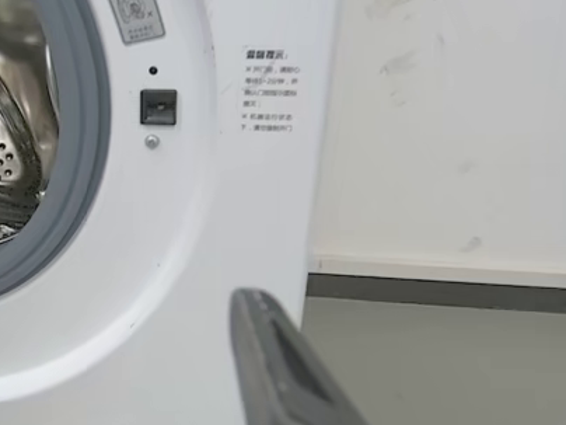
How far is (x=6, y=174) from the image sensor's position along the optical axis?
813mm

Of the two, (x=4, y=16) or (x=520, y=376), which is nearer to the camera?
(x=4, y=16)

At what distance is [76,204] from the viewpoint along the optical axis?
452mm

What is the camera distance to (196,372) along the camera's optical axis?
0.491 meters

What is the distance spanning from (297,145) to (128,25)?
0.396 feet

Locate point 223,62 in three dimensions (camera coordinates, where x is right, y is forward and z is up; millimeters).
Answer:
(-34, 400, 83)

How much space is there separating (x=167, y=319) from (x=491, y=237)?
2.412 ft

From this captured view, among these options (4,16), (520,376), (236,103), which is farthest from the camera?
(520,376)

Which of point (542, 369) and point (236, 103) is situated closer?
point (236, 103)

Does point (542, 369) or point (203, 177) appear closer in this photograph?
point (203, 177)

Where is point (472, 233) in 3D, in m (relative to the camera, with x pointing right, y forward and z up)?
(0.260, 1.108, -0.033)

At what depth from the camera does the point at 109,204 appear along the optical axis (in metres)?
0.456

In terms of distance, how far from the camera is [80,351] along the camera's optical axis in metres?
0.495

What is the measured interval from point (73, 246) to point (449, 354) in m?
0.705

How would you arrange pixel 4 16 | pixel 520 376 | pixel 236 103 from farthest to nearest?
pixel 520 376 → pixel 4 16 → pixel 236 103

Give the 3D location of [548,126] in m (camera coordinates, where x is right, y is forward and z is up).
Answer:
(0.333, 1.046, 0.108)

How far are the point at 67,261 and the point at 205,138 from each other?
0.136 m

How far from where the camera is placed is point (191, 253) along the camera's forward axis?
0.450 m

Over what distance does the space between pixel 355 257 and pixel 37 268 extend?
0.702 metres

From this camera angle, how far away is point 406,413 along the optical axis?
925 millimetres

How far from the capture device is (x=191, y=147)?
43.7cm

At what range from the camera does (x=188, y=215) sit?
0.454 meters

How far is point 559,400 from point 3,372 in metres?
0.737
